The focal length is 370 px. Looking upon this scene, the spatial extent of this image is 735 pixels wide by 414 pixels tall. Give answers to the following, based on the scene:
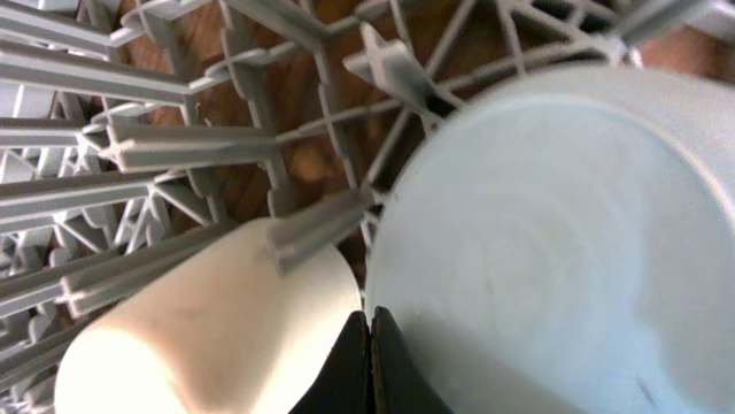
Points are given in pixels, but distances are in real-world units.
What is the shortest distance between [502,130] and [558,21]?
0.261 feet

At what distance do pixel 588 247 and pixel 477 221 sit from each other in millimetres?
24

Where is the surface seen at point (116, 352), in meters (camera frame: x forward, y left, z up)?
(0.090, 0.061, -0.036)

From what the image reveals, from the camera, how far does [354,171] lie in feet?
0.546

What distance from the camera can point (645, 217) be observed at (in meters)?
0.069

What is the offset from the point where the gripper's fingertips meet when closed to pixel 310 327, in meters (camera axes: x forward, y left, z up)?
(0.027, 0.017, -0.005)

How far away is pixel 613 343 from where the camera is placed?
7.1 cm

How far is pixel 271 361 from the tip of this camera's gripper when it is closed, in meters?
0.029

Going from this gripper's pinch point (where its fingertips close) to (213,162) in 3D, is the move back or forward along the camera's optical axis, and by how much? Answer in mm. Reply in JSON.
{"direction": "forward", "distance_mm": 41}

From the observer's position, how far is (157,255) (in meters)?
0.152

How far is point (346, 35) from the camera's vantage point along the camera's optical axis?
0.162 metres

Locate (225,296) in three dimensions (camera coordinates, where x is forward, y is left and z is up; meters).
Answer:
(0.108, 0.040, -0.026)

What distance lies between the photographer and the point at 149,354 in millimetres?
89

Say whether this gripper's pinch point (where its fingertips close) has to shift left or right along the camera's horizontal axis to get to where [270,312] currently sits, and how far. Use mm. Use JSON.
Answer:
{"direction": "left", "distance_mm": 28}

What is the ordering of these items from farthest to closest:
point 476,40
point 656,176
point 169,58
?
point 169,58, point 476,40, point 656,176

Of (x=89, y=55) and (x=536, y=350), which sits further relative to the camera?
(x=89, y=55)

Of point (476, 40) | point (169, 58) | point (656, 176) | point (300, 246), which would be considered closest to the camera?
point (656, 176)

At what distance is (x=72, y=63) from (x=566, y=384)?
178 mm

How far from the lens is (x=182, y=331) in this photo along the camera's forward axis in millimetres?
94

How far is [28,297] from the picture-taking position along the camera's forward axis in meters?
0.164

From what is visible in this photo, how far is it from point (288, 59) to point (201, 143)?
2.71 inches

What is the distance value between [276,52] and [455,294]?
134 mm

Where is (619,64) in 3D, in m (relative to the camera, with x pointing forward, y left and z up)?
(0.132, -0.091, 0.050)

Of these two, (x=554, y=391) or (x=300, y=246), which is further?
(x=300, y=246)

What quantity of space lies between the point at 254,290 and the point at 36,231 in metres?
0.208

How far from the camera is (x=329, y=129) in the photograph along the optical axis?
16.1 centimetres
